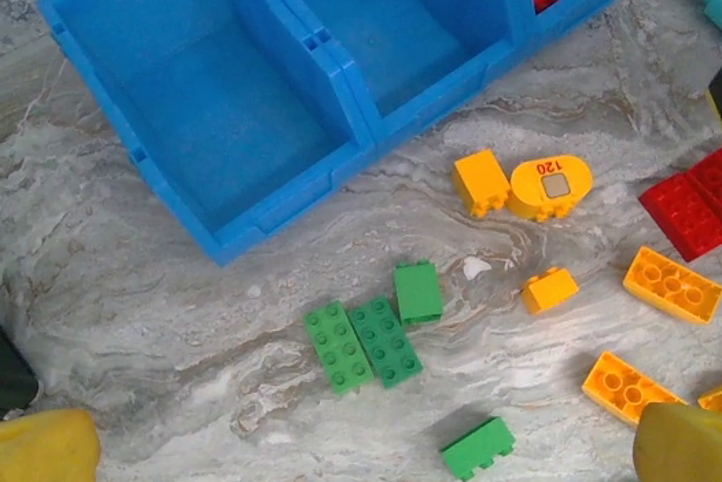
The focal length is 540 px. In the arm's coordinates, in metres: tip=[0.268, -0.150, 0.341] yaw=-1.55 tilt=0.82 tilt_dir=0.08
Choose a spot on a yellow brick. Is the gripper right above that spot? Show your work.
Yellow brick: pixel (660, 282)
Where the gripper would land: (396, 444)
Gap right in the image: about 0.203 m
Gap up in the image: about 0.113 m
Image right, in the arm's axes = (cos(yaw), sin(yaw)) = (cos(-1.55), sin(-1.55)) = (0.021, -1.000)
Image up, in the arm's axes = (-sin(yaw), cos(yaw)) = (1.000, 0.021)
Move = gap right * image right + gap up * image up = 0.203 * (0.021, -1.000) + 0.113 * (1.000, 0.021) = (0.117, -0.201) m
New position = tip + move = (0.268, -0.150) + (0.117, -0.201) = (0.385, -0.351) m
Distance to move = sqrt(0.117^2 + (-0.201)^2) = 0.233 m
Lined up (within 0.02 m)? 0.233 >= 0.02, so no
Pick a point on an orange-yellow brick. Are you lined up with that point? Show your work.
Orange-yellow brick: pixel (615, 385)
Where the gripper would land: (396, 444)
Gap right in the image: about 0.159 m
Gap up in the image: about 0.038 m
Image right, in the arm's axes = (cos(yaw), sin(yaw)) = (cos(-1.55), sin(-1.55)) = (0.021, -1.000)
Image up, in the arm's axes = (-sin(yaw), cos(yaw)) = (1.000, 0.021)
Move = gap right * image right + gap up * image up = 0.159 * (0.021, -1.000) + 0.038 * (1.000, 0.021) = (0.041, -0.158) m
New position = tip + move = (0.268, -0.150) + (0.041, -0.158) = (0.309, -0.308) m
Distance to move = sqrt(0.041^2 + (-0.158)^2) = 0.163 m
Lined up (within 0.02 m)? 0.163 >= 0.02, so no
